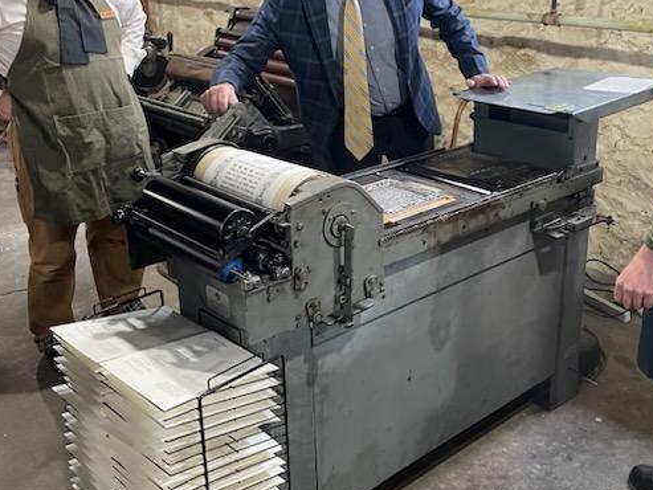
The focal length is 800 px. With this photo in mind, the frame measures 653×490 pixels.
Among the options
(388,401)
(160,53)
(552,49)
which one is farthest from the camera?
(160,53)

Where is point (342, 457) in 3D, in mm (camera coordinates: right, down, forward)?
(34, 451, 1724)

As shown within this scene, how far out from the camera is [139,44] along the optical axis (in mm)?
2544

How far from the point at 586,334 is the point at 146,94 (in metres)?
2.08

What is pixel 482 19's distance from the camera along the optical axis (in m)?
3.03

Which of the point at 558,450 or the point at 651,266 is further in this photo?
the point at 558,450

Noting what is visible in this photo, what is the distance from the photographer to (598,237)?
3.06 metres

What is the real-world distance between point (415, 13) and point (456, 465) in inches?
48.4

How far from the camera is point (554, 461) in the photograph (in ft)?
6.77

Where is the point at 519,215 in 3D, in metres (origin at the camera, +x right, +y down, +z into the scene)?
(0.46, -0.07, 1.88)

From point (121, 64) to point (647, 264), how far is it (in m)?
1.60

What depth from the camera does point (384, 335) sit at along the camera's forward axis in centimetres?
171

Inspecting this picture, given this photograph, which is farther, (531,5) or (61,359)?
(531,5)

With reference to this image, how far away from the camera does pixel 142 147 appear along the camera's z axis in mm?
2428

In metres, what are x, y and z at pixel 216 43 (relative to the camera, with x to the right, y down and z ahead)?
(-0.51, -0.94, 3.68)

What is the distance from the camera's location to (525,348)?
2.08 metres

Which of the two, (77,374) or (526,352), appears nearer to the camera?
(77,374)

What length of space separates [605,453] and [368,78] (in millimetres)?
1179

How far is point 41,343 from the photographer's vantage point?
2602mm

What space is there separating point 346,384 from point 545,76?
3.50 feet

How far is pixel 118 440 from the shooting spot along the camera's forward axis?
148 centimetres

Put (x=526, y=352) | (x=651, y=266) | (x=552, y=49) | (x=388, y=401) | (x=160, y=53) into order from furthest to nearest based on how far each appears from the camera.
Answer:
(x=160, y=53) → (x=552, y=49) → (x=526, y=352) → (x=388, y=401) → (x=651, y=266)

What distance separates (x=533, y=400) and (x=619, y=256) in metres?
0.96
